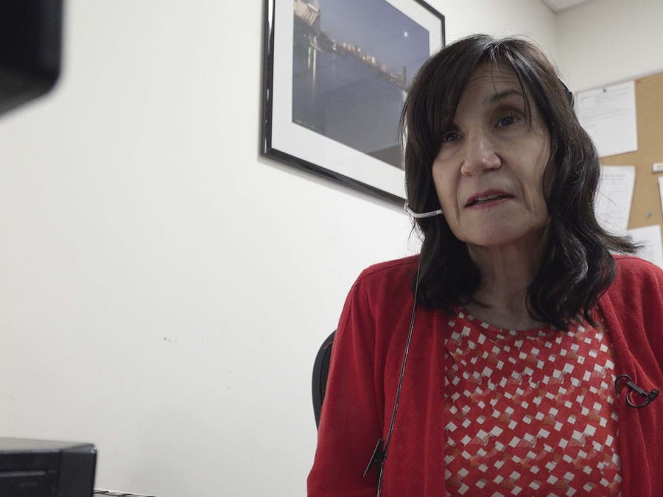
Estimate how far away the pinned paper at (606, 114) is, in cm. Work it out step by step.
Edges: (606, 86), (606, 156)
True size ≈ 30.6 cm
Apparent size = 156 − 86 = 70 px
Focal length ≈ 650 px
Distance = focal length × true size / apparent size = 650 × 30.6 / 70 = 284.1 cm
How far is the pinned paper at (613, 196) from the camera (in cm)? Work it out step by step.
Edges: (620, 166), (610, 232)
True size ≈ 28.4 cm
Apparent size = √((620 − 610)² + (232 − 166)²) = 67 px
Distance = focal length × true size / apparent size = 650 × 28.4 / 67 = 275.5 cm
